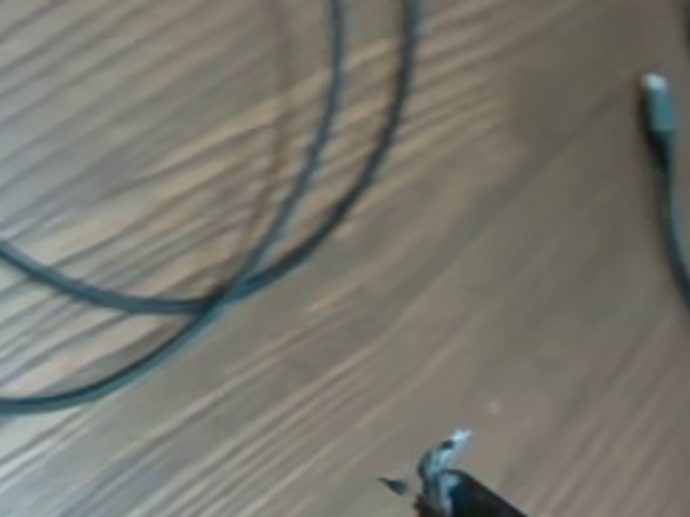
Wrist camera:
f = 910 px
How much farther from the viewer is point (604,381) than point (345,300) in cm? Number only.
7.9
Which has more distance from the camera: point (160,238) or point (389,398)?
point (389,398)
Say the depth of point (403,247). (in cm) Number only.
34.5
Depth check: is point (261,4) in front of point (118,387) from the camera's point of view? Answer yes or no.
No
